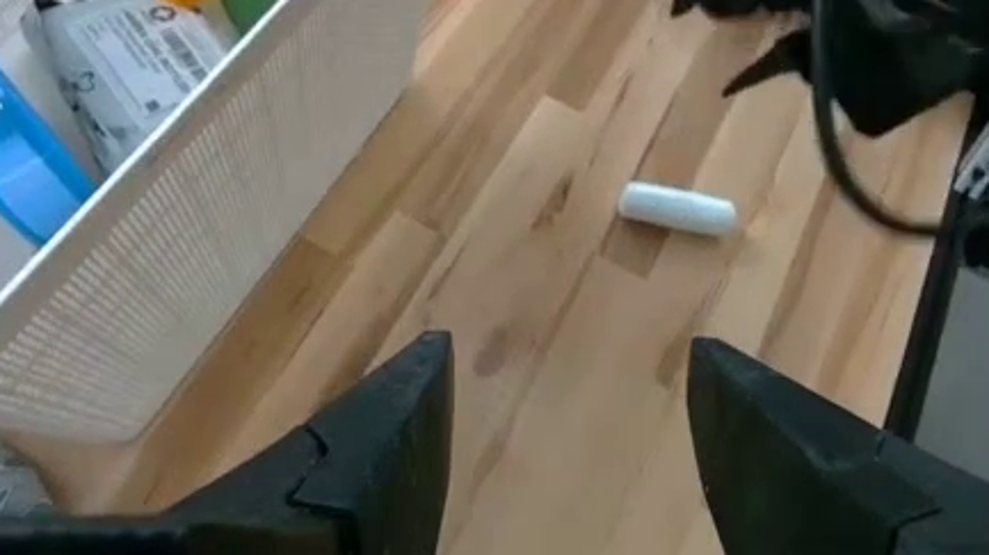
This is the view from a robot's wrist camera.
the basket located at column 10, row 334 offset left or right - 18.7 cm to the left
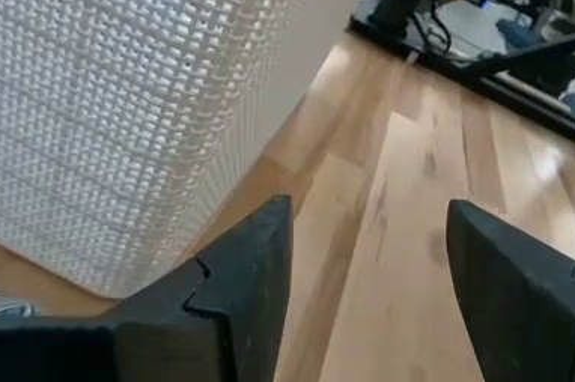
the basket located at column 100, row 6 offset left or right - 8.1 cm to the left
